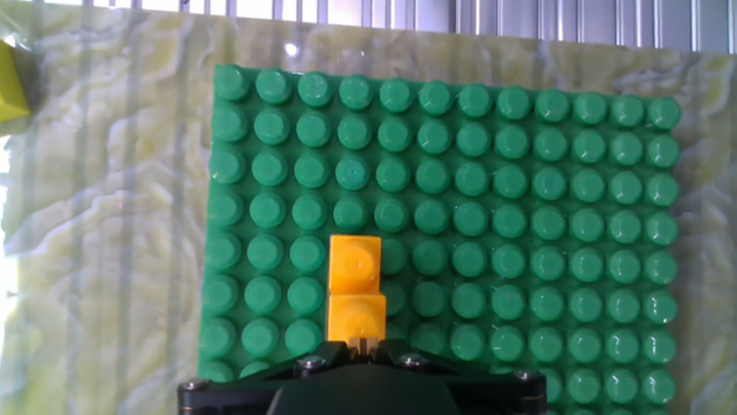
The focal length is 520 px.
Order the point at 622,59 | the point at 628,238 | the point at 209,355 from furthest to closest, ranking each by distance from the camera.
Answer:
the point at 622,59 > the point at 628,238 > the point at 209,355

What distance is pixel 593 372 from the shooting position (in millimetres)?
415

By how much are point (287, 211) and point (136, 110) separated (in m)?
0.17

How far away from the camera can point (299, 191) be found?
0.40 metres

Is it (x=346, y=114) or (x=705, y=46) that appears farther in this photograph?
(x=705, y=46)

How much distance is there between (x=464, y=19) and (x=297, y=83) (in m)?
0.18

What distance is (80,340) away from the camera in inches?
17.04

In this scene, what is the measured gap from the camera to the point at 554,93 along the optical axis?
422 mm

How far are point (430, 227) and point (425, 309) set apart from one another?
6.3 cm

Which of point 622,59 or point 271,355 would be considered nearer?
point 271,355

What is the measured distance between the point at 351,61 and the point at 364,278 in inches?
9.40

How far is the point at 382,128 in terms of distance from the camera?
1.331ft

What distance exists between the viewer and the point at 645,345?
0.42 m

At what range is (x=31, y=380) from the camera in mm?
427

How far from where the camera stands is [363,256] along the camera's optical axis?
30.3 centimetres

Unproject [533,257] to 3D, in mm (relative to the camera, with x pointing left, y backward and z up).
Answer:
(-130, -417, -44)

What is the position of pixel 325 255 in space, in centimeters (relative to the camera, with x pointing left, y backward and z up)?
(3.6, -39.8, -4.1)

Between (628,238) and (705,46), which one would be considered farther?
(705,46)

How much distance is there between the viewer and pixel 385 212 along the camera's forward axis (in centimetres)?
40.1

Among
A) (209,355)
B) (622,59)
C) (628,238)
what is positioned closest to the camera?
(209,355)

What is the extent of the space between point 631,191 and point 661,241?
48 mm

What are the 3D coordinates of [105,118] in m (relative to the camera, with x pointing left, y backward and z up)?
(0.226, -0.443, 0.071)

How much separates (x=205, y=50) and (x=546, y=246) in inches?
13.09
